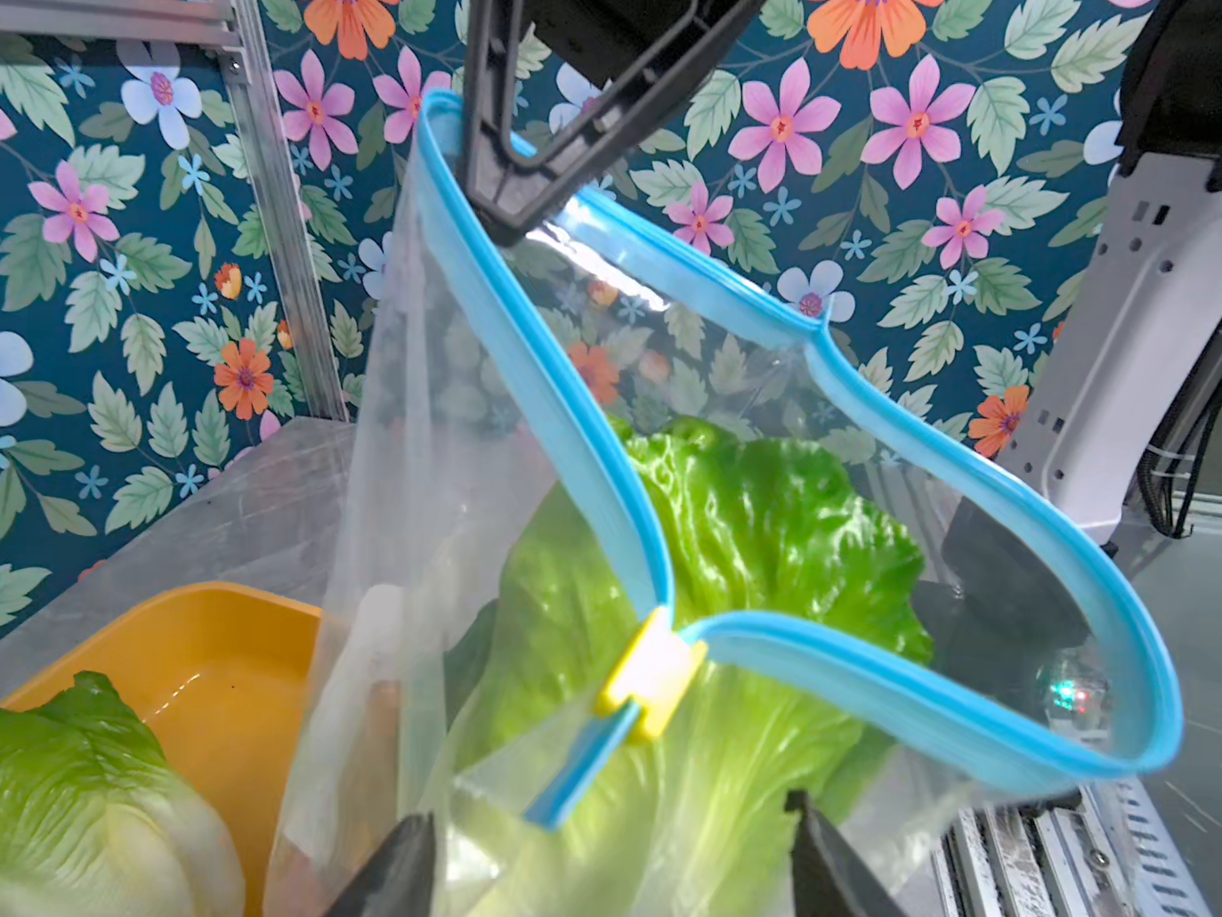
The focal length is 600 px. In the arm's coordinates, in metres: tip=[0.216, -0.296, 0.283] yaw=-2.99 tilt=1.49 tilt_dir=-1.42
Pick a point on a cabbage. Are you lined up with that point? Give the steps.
Cabbage: pixel (20, 870)
Spot straight below the gripper: below the picture
Offset right in the picture ≈ -0.267 m
Offset up in the picture ≈ 0.089 m
Picture right, in the arm's axes = (cos(yaw), sin(yaw)) = (cos(-2.99), sin(-2.99)) = (-0.989, -0.151)
Picture up, in the arm's axes = (-sin(yaw), cos(yaw)) = (0.151, -0.989)
Move = offset right × picture right + offset up × picture up = -0.267 × (-0.989, -0.151) + 0.089 × (0.151, -0.989) = (0.278, -0.048) m
Goal = tip + move = (0.216, -0.296) + (0.278, -0.048) = (0.494, -0.344) m
Distance to move = √(0.278² + (-0.048)²) = 0.282 m
Lined up (within 0.02 m)? 0.282 ≥ 0.02, so no
